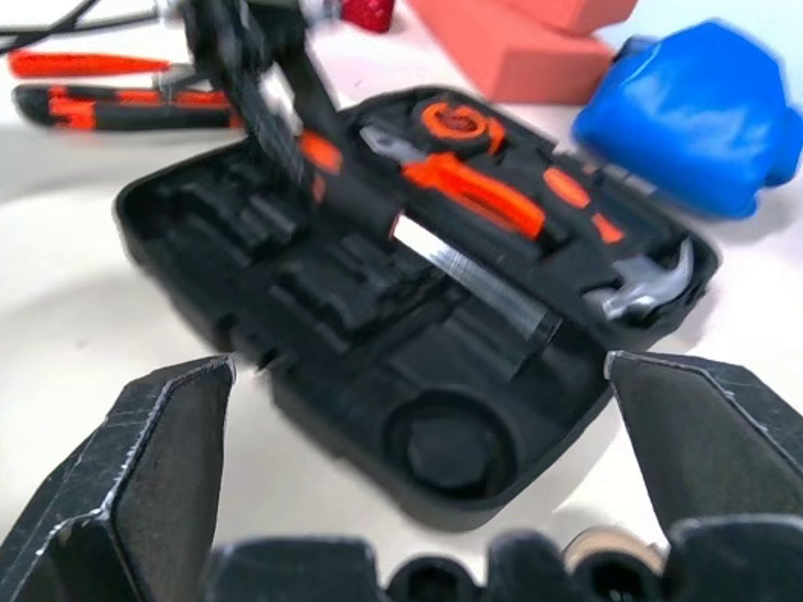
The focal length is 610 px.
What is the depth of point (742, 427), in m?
0.071
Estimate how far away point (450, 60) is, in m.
0.539
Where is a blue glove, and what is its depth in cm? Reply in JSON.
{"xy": [691, 112], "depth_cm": 38.3}
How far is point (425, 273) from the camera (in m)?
0.307
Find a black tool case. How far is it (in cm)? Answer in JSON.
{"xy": [390, 363], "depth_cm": 26.2}
